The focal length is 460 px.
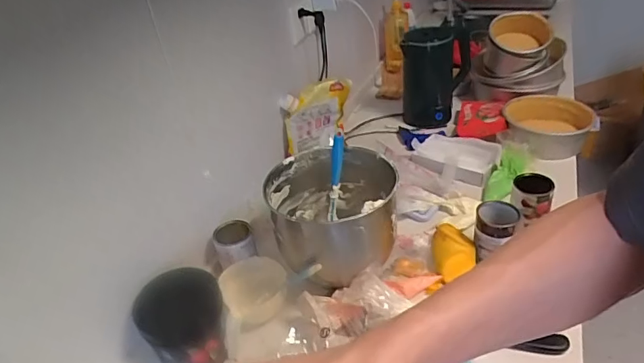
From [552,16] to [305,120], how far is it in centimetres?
189.3

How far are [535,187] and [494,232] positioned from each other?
0.152m

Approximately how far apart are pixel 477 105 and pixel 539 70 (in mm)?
190

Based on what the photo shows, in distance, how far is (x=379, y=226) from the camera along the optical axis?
28.76 inches

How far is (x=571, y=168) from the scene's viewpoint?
113.3 centimetres

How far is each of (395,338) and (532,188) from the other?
0.693 meters

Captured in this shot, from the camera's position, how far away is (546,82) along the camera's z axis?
132.0 centimetres

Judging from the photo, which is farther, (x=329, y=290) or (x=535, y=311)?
(x=329, y=290)

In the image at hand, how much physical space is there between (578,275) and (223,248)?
2.024ft

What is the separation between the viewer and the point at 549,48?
128.3cm

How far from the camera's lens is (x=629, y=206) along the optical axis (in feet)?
1.003

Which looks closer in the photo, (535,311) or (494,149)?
(535,311)

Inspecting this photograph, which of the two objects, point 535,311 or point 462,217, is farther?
point 462,217

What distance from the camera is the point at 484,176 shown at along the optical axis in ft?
3.531

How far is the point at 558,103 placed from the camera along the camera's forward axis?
127.2 centimetres

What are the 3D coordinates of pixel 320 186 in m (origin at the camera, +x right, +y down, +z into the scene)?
(-0.004, 0.009, 0.908)

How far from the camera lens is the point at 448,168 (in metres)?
1.072

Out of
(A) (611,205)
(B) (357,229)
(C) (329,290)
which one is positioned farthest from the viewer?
(C) (329,290)

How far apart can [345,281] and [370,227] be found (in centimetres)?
12.3

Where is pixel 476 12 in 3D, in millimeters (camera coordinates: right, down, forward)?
(811, -883, 2401)

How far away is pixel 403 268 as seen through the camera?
853mm

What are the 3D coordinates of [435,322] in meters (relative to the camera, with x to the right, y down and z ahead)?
(0.072, 0.090, 0.292)

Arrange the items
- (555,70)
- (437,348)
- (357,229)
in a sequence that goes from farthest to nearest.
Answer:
(555,70) → (357,229) → (437,348)
